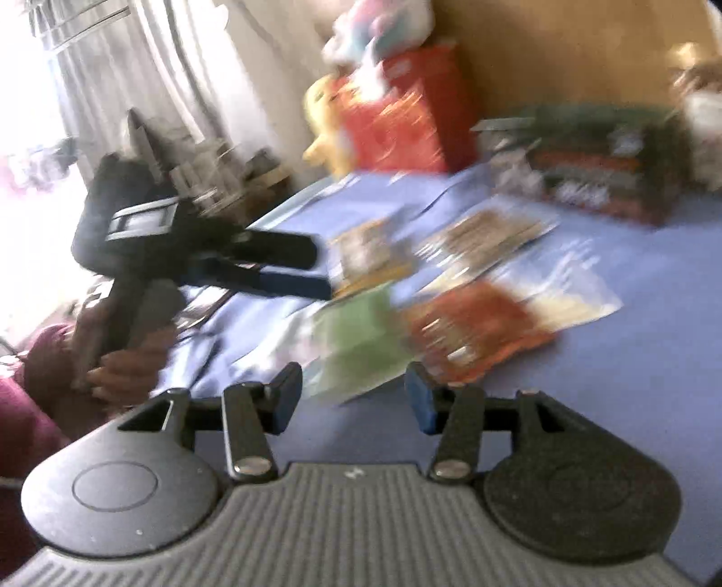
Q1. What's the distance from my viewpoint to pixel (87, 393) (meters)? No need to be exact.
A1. 0.18 meters

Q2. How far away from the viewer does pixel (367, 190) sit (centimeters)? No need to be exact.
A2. 51 centimeters

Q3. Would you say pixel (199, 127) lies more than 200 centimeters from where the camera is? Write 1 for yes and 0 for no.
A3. 0

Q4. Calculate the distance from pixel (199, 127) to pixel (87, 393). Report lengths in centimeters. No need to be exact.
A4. 125 centimeters

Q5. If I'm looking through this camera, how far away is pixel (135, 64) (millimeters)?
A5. 1448 millimeters

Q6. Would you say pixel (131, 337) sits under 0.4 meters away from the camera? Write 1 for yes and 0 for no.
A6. 1

